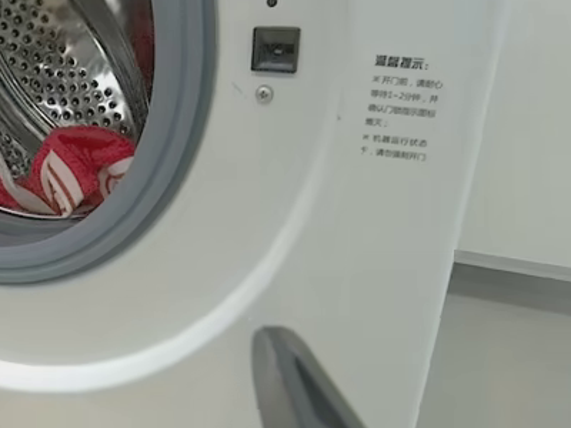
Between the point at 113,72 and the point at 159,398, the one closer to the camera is the point at 159,398.
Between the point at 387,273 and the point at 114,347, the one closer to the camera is the point at 387,273.
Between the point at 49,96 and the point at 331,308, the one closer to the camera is the point at 331,308.
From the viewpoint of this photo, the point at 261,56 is 36.2 centimeters away.
